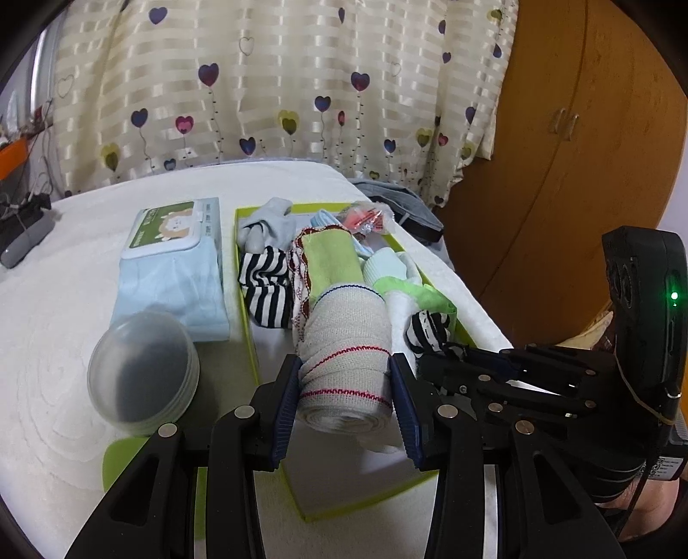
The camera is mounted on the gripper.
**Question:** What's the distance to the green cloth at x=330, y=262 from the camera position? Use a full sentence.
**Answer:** From where the picture was taken, the green cloth at x=330, y=262 is about 0.195 m away.

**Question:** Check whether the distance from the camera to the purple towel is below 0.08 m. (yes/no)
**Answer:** I can't find the purple towel in this picture.

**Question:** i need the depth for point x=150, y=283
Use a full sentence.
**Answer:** Seen from the camera, point x=150, y=283 lies at a depth of 0.137 m.

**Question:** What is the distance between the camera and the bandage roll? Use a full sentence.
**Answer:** Measured from the camera, the bandage roll is 0.109 m away.

